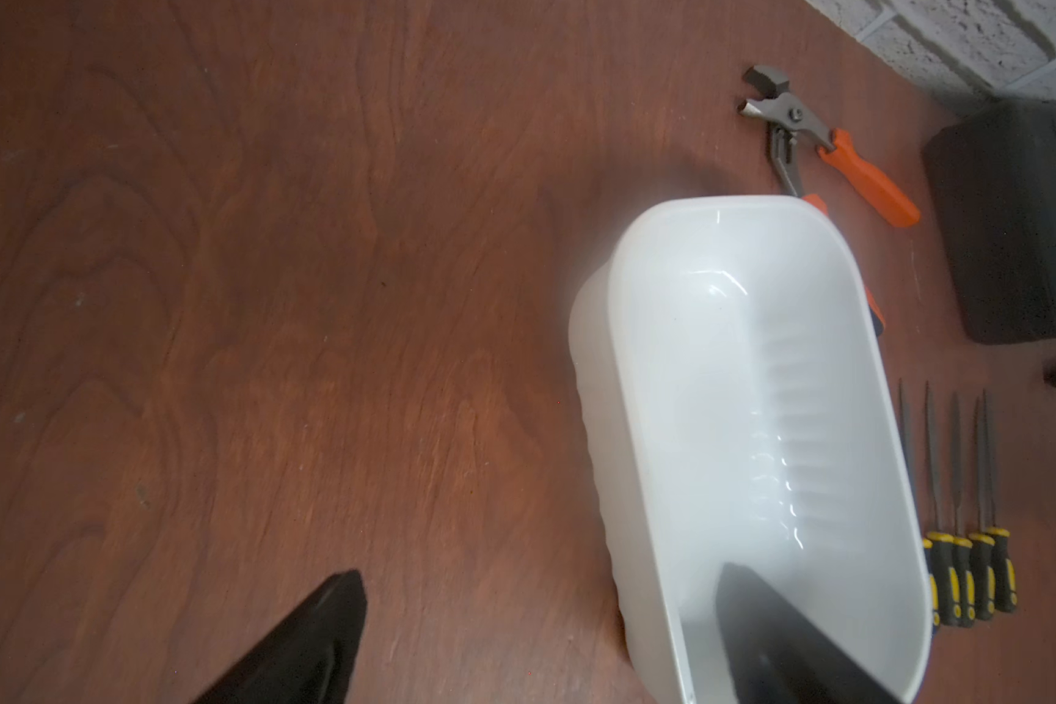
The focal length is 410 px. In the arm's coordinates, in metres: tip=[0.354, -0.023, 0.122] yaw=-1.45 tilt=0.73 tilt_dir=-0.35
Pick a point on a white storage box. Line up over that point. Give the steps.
White storage box: at (742, 429)
Where the gripper would land: (460, 492)
Offset right in the picture ≈ 0.180 m
Offset up in the picture ≈ 0.024 m
Picture right, in the arm's axes = (cos(yaw), sin(yaw)) = (cos(-1.45), sin(-1.45)) = (0.121, -0.993)
Picture up, in the arm's axes = (-sin(yaw), cos(yaw)) = (0.993, 0.121)
Move = offset right × picture right + offset up × picture up = 0.180 × (0.121, -0.993) + 0.024 × (0.993, 0.121) = (0.046, -0.176) m
Goal = tip + move = (0.354, -0.023) + (0.046, -0.176) = (0.400, -0.199) m
Distance to move = √(0.046² + (-0.176)²) = 0.182 m
Lined up before the move (within 0.02 m)? 0.182 ≥ 0.02, so no
